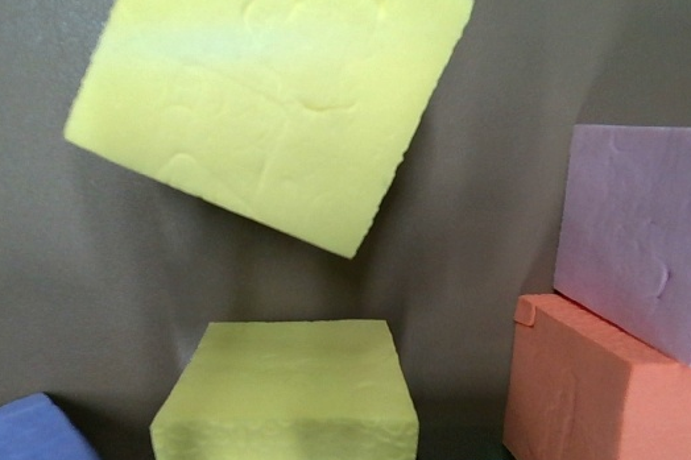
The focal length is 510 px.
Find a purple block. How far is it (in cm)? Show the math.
Pixel: (654, 236)
Endpoints: (652, 128), (652, 345)
Apparent size = 345 − 128 = 217 px
Actual size ≈ 6.0 cm
Distance from the camera = focal length × actual size / apparent size = 510 × 6.0 / 217 = 14.1 cm
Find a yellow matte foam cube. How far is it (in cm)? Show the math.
Pixel: (285, 430)
Endpoints: (153, 444), (416, 444)
Apparent size = 416 − 153 = 263 px
Actual size ≈ 5.8 cm
Distance from the camera = focal length × actual size / apparent size = 510 × 5.8 / 263 = 11.2 cm
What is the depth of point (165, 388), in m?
0.173
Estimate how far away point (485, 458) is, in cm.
20.2
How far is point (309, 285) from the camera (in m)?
0.172
